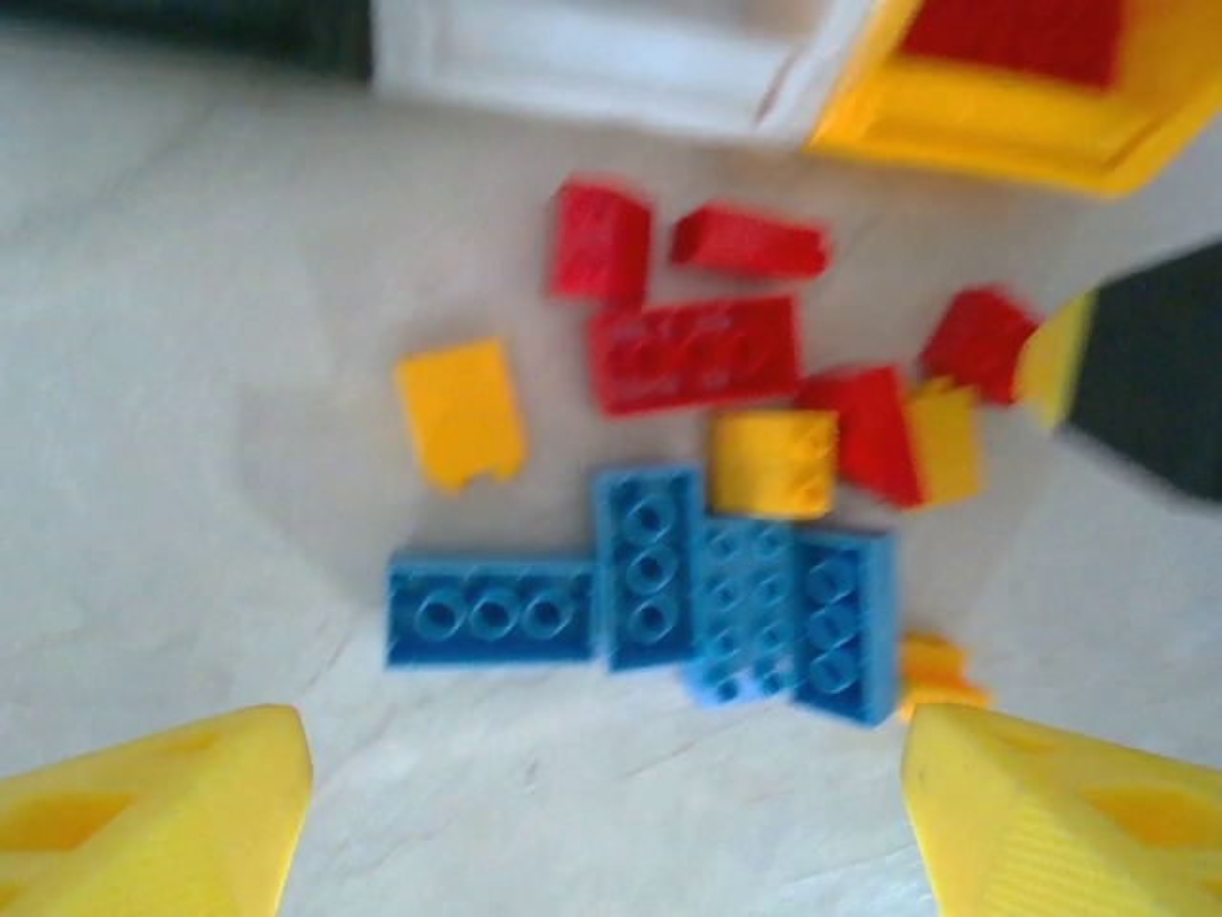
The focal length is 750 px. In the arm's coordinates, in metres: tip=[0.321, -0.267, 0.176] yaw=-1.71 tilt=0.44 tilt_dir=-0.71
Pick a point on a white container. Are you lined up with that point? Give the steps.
White container: pixel (594, 58)
Spot straight below the gripper: (484, 530)
Gap right in the picture ≈ 0.026 m
Gap up in the picture ≈ 0.129 m
Picture right, in the arm's axes = (cos(yaw), sin(yaw)) = (cos(-1.71), sin(-1.71)) = (-0.139, -0.990)
Picture up, in the arm's axes = (-sin(yaw), cos(yaw)) = (0.990, -0.139)
Move = gap right × picture right + gap up × picture up = 0.026 × (-0.139, -0.990) + 0.129 × (0.990, -0.139) = (0.124, -0.044) m
New position = tip + move = (0.321, -0.267) + (0.124, -0.044) = (0.445, -0.311) m
Length of the move = √(0.124² + (-0.044)²) = 0.132 m
Lined up (within 0.02 m)? 0.132 ≥ 0.02, so no
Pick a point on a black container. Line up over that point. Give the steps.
Black container: pixel (193, 29)
Spot straight below the gripper: (484, 530)
Gap right in the picture ≈ -0.070 m
Gap up in the picture ≈ 0.132 m
Picture right, in the arm's axes = (cos(yaw), sin(yaw)) = (cos(-1.71), sin(-1.71)) = (-0.139, -0.990)
Picture up, in the arm's axes = (-sin(yaw), cos(yaw)) = (0.990, -0.139)
Move = gap right × picture right + gap up × picture up = -0.070 × (-0.139, -0.990) + 0.132 × (0.990, -0.139) = (0.140, 0.051) m
New position = tip + move = (0.321, -0.267) + (0.140, 0.051) = (0.461, -0.216) m
Length of the move = √(0.140² + 0.051²) = 0.149 m
Lined up to begin with (within 0.02 m)? 0.149 ≥ 0.02, so no
